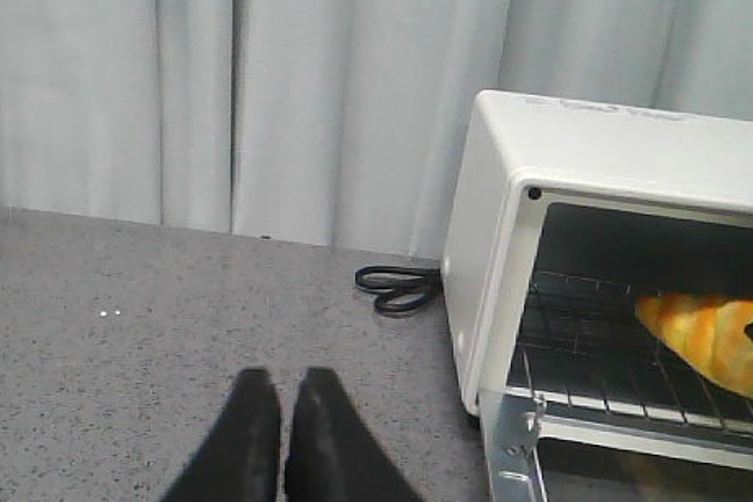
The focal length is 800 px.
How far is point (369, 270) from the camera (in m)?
0.756
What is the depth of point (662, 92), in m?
0.770
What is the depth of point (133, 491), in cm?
49.3
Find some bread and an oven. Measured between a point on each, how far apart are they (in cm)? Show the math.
Bread: at (703, 327), depth ~ 52.2 cm
Oven: at (652, 491), depth ~ 53.0 cm
Gap in the image plane ~ 11.2 cm
Depth gap = 53.0 - 52.2 = 0.8 cm
Total distance = sqrt(gap in the image plane**2 + depth gap**2) = sqrt(11.2**2 + 0.8**2) = 11.2 cm
